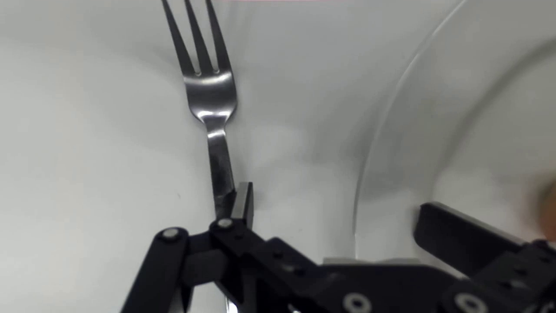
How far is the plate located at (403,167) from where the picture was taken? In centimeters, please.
15.6 centimeters.

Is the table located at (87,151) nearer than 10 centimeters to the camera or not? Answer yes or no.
No.

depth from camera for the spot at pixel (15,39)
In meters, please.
0.152 meters.

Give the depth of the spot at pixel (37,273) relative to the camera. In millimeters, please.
172 millimeters.

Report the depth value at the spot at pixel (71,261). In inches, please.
6.7 inches.

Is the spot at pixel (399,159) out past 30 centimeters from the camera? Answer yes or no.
No.

